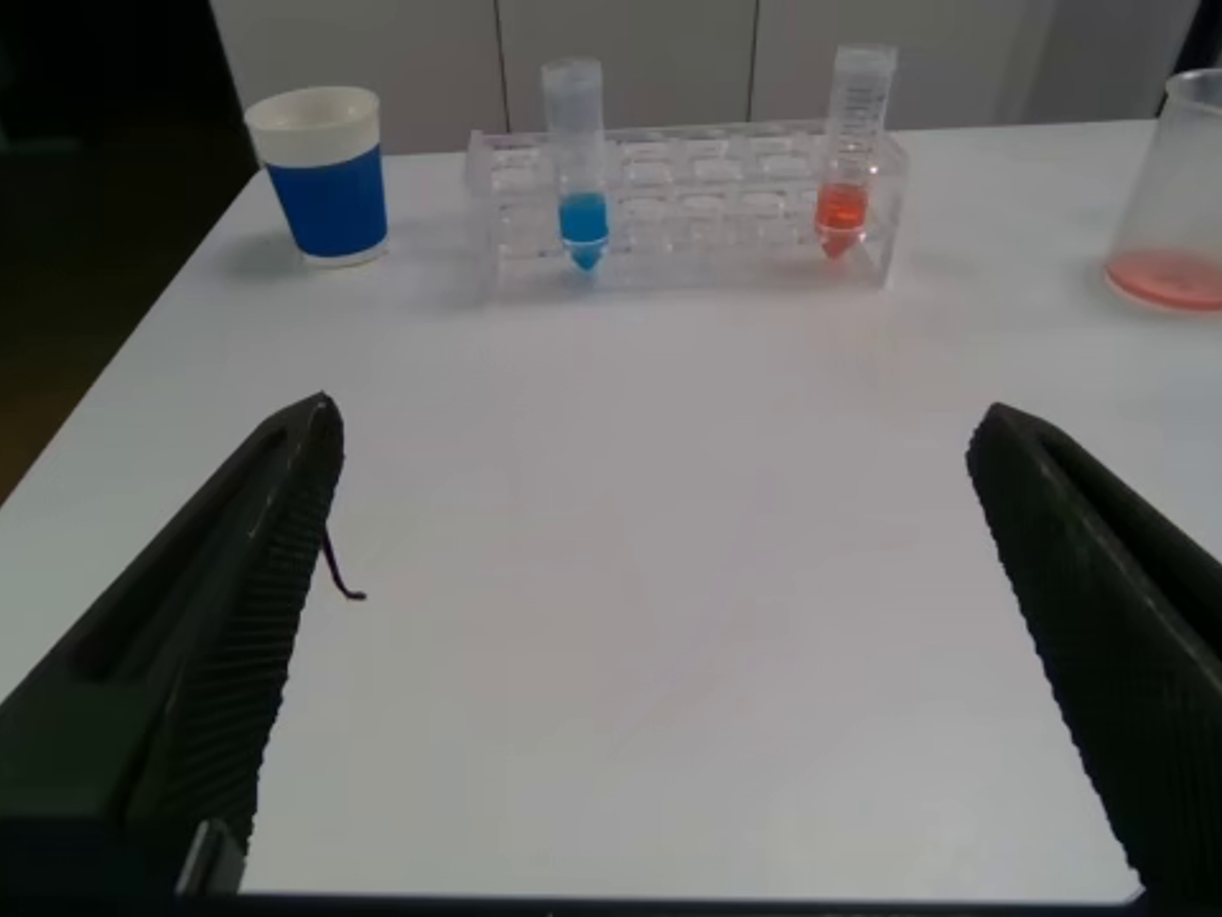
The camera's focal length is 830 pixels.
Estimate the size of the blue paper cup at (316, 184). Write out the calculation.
Physical size ≈ 10.6 cm
Edge pixels: (310, 90), (322, 265)
Apparent size = √((322 - 310)² + (265 - 90)²) = 175 px
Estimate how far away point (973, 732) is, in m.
0.27
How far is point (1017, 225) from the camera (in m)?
0.53
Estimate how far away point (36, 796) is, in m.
0.06
